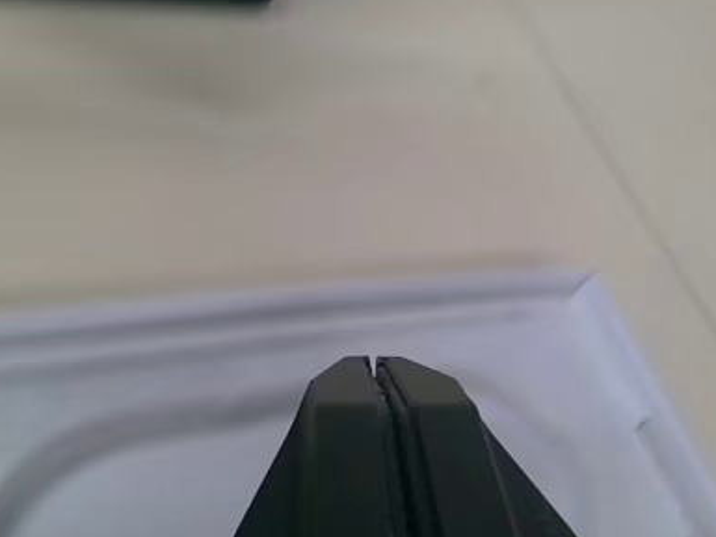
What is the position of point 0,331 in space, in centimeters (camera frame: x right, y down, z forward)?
(-7.2, 1.3, 14.3)

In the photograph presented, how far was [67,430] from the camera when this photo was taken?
0.454 feet

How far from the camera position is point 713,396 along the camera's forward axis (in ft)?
0.785

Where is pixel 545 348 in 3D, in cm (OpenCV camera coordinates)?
(5.4, 2.3, 21.5)

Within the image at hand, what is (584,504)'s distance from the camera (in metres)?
0.188

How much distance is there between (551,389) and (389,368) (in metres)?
0.129

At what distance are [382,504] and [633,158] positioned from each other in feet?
0.884

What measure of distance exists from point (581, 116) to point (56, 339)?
23.0 centimetres

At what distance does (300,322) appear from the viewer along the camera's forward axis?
7.06 inches

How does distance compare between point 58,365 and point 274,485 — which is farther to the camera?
point 58,365

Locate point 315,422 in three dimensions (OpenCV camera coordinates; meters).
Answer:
(-0.004, 0.016, 0.073)

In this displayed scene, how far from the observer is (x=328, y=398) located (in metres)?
0.077

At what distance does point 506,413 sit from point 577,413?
25mm

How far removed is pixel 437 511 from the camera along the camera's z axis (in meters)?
0.063

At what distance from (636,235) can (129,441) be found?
0.668 ft

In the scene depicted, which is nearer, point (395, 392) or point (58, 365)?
point (395, 392)

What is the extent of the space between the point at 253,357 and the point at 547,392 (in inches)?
3.41

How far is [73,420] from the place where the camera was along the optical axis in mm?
140

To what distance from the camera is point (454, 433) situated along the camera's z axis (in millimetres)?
73

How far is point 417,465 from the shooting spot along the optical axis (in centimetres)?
6.9
